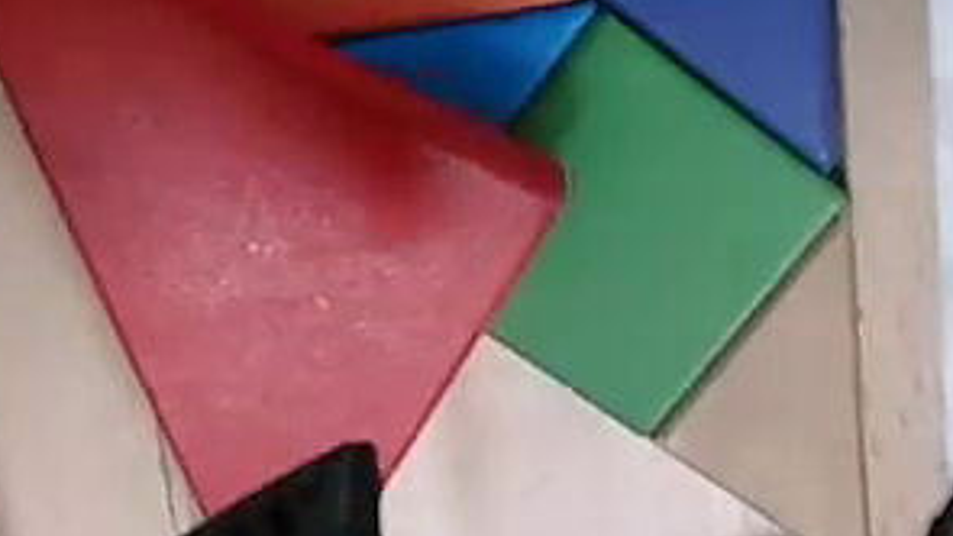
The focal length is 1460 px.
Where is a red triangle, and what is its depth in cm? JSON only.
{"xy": [305, 237], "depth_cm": 15.5}
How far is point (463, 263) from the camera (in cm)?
15.7
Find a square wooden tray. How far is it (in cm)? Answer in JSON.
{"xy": [24, 479], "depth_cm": 17.5}
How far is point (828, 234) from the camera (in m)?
0.170
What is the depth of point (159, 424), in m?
0.164
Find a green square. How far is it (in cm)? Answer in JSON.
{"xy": [692, 211], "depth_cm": 16.7}
